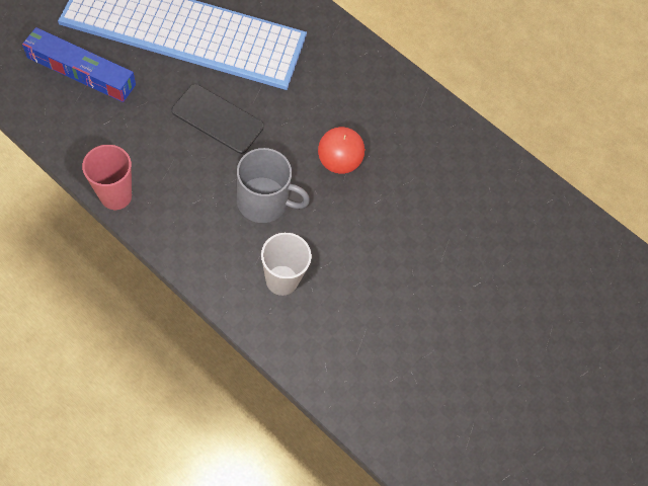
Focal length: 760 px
How much distance separates the camera from the box at (79, 64)?
(A) 0.71m (B) 1.31m (C) 0.38m
(B) 1.31m

What's the depth of the keyboard at (194, 34) in this frame?
(A) 1.98m (B) 1.38m
(B) 1.38m

What is the distance between the keyboard at (194, 34) and the cup at (285, 262), measured point to point?
(A) 0.47m (B) 0.30m (C) 0.76m
(A) 0.47m

Estimate depth: the cup at (285, 262).
(A) 1.22m (B) 0.63m
(A) 1.22m

